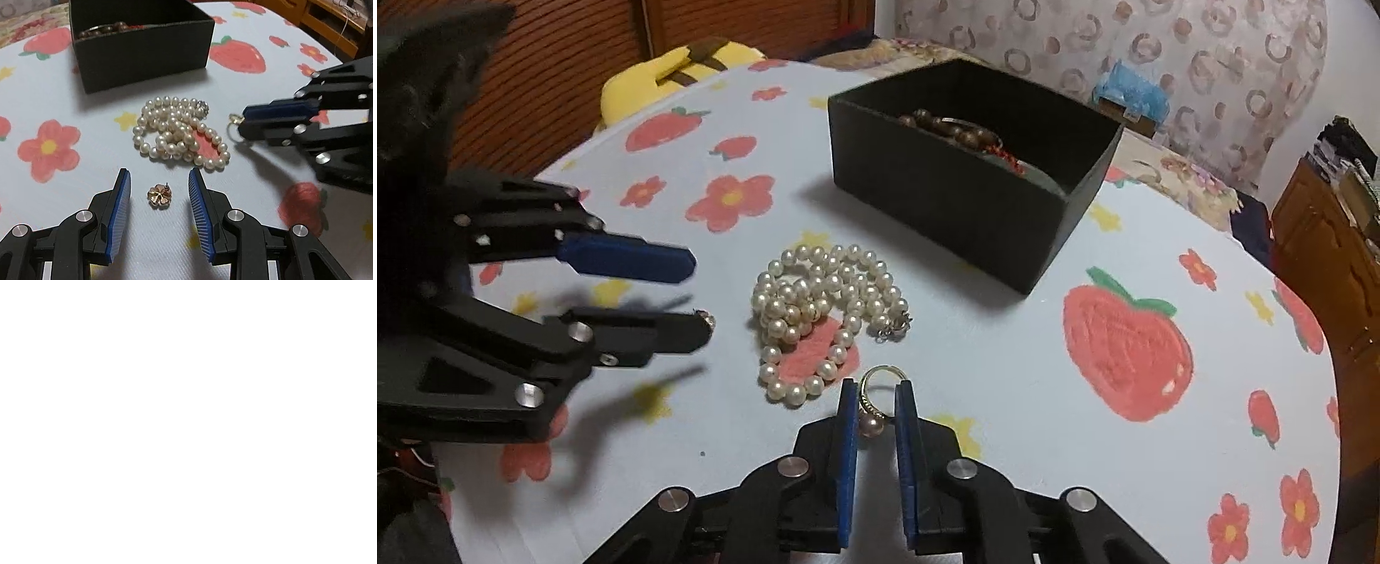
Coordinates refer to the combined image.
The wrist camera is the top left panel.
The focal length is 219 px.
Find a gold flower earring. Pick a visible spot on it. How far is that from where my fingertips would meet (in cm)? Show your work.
Where the fingertips would meet: pixel (160, 176), depth ≈ 13.1 cm
Gold flower earring: pixel (160, 195), depth ≈ 13.3 cm
Ahead = object depth - fingertip depth = 13.3 - 13.1 = 0.2 cm
Right of the fingertips ≈ 0.0 cm
Down from the fingertips ≈ 1.3 cm
Total distance = sqrt(ahead^2 + right^2 + down^2) = sqrt(0.2^2 + 0.0^2 + 1.3^2) = 1.3 cm
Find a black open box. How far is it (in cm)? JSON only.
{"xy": [139, 38], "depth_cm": 17.0}
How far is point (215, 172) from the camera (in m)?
0.148
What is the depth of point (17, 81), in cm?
20.6
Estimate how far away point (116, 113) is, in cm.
18.1
